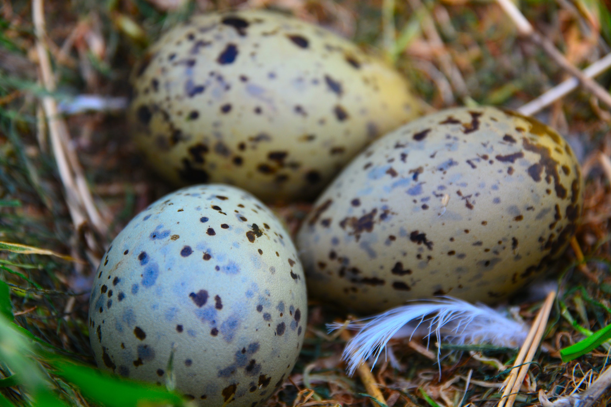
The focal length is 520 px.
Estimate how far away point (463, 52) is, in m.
0.161
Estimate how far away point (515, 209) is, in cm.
10.3
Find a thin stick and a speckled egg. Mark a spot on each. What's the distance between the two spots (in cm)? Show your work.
Thin stick: pixel (581, 260), depth ≈ 11.8 cm
Speckled egg: pixel (261, 103), depth ≈ 12.0 cm
Offset across the image ≈ 8.1 cm
Depth offset = 12.0 - 11.8 = 0.2 cm
Straight-line distance = √(offset across the image² + depth offset²) = √(8.1² + 0.2²) = 8.1 cm
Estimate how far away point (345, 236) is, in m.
0.112
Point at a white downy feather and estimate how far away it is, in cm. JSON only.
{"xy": [435, 324], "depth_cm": 11.2}
